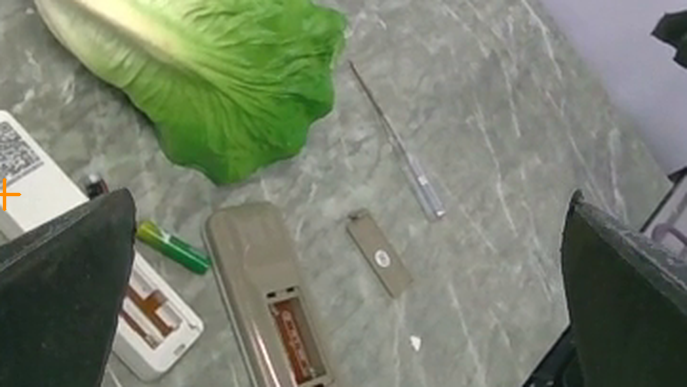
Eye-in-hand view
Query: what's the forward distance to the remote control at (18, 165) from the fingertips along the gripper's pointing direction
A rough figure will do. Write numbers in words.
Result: thirteen centimetres
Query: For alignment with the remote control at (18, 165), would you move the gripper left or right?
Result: left
